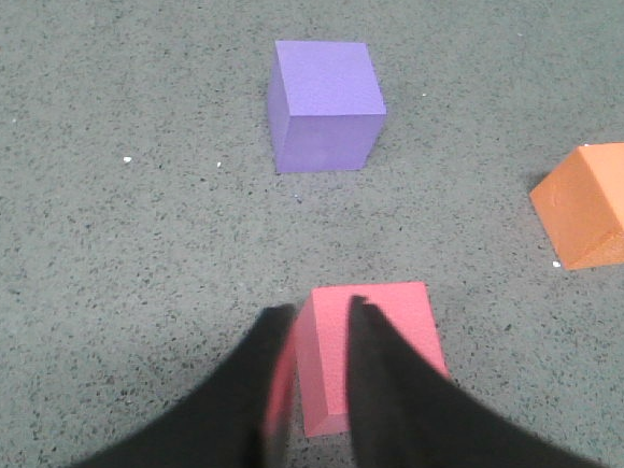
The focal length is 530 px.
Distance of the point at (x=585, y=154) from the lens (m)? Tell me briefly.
The point at (x=585, y=154) sits 0.328 metres from the camera.
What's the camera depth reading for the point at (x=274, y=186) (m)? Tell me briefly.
The distance between the lens and the point at (x=274, y=186) is 0.348 metres.
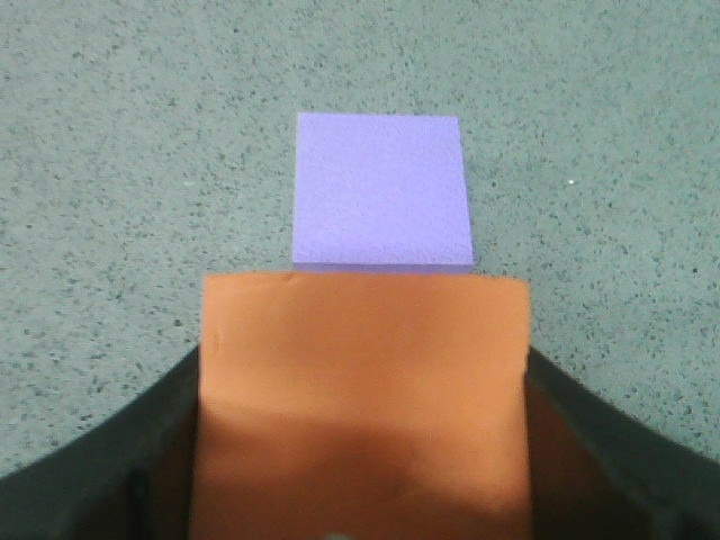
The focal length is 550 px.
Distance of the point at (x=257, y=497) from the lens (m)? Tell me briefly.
The point at (x=257, y=497) sits 0.089 metres from the camera.
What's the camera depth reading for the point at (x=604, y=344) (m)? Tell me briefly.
The distance between the lens and the point at (x=604, y=344) is 0.234 metres.
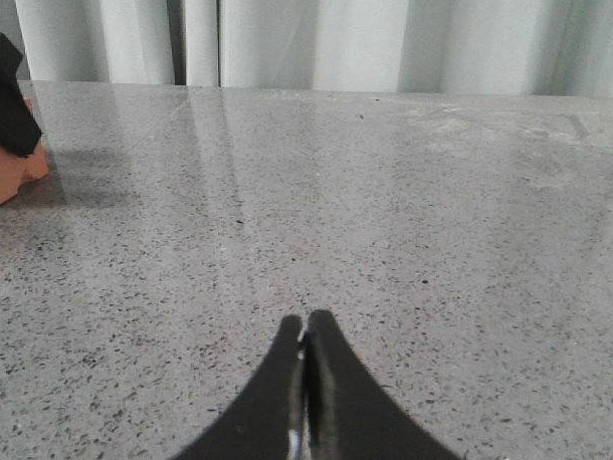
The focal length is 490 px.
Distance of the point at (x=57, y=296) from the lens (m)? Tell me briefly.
The point at (x=57, y=296) sits 0.256 metres from the camera.
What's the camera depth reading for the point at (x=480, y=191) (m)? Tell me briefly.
The distance between the lens and the point at (x=480, y=191) is 0.373 metres.
